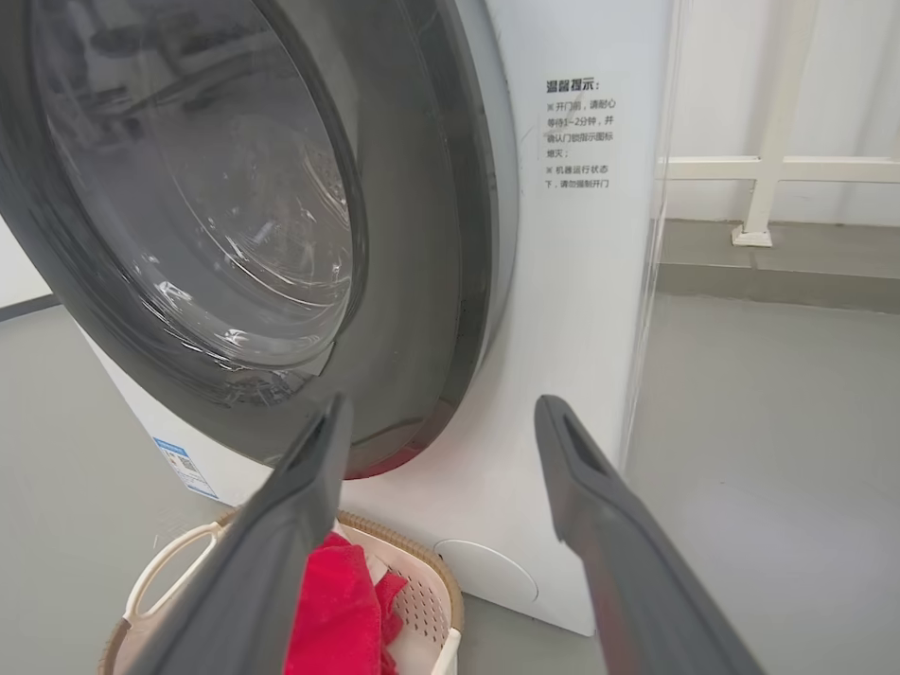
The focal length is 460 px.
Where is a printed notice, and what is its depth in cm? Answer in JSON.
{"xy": [578, 117], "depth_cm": 21.3}
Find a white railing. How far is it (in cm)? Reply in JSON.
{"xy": [772, 167], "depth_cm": 94.7}
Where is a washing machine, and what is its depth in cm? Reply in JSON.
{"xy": [385, 113], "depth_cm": 20.4}
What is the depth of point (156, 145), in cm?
38.3
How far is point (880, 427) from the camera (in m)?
0.676
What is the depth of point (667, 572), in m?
0.066
